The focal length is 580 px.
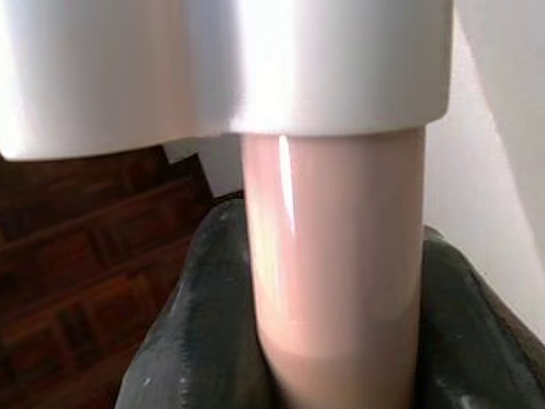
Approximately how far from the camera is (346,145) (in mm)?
61

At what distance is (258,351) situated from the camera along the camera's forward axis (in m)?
0.062

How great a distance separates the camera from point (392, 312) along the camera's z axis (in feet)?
0.189

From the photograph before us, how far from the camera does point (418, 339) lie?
6.2 centimetres

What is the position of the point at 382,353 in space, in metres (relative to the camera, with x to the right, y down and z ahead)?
(0.011, 0.015, 0.058)

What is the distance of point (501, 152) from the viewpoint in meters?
1.008

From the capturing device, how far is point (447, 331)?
0.205 feet

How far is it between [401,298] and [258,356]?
1.6 cm

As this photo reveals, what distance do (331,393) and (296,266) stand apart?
14 millimetres

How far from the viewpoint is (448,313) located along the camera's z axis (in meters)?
0.065

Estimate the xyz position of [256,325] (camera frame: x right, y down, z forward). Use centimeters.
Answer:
(-0.2, 1.3, 6.3)

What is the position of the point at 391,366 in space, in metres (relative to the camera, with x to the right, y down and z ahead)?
(0.012, 0.017, 0.059)

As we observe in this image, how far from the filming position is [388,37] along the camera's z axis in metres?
0.073

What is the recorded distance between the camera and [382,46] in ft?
0.236
